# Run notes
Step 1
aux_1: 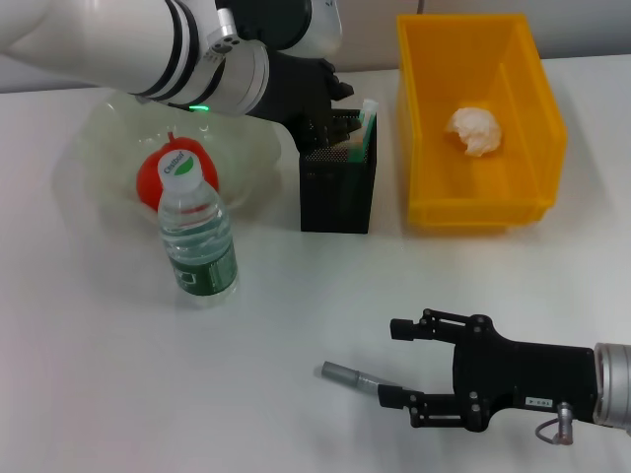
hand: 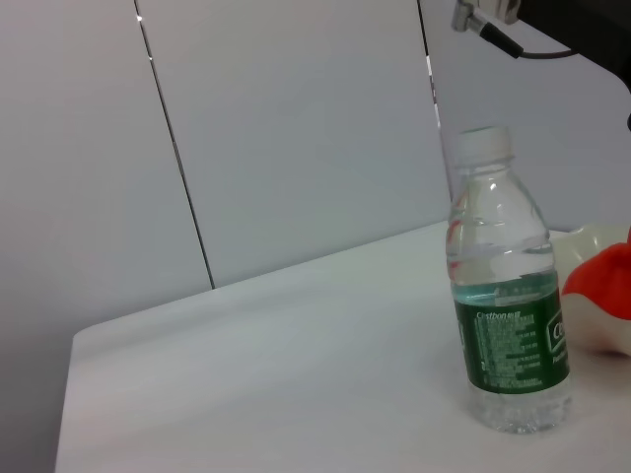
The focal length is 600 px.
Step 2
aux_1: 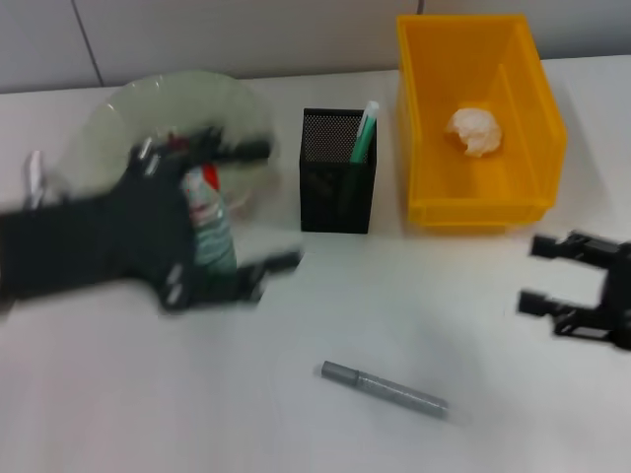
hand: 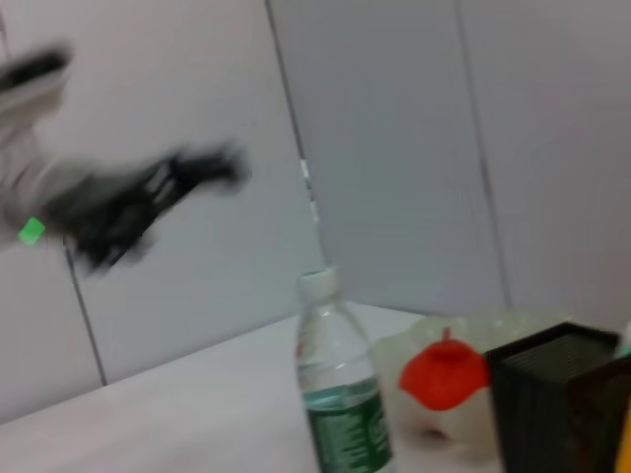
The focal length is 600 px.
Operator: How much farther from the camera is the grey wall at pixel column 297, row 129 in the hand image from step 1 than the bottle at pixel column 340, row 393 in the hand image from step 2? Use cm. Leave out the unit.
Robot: 43.7
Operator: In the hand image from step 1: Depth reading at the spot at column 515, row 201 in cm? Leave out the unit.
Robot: 33.1
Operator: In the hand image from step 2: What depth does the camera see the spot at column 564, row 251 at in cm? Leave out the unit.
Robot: 63.8
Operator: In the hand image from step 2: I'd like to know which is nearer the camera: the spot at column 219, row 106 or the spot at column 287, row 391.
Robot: spot at column 287, row 391
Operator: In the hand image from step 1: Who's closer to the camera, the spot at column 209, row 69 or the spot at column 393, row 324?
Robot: spot at column 393, row 324
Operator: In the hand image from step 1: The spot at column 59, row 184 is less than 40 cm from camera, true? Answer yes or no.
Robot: no
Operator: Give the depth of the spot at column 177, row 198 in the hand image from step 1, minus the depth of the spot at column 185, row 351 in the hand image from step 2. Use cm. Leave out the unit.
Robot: -12.6
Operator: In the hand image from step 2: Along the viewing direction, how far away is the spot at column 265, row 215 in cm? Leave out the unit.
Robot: 100.3
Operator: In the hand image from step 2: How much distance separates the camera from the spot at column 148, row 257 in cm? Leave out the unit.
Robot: 91.4
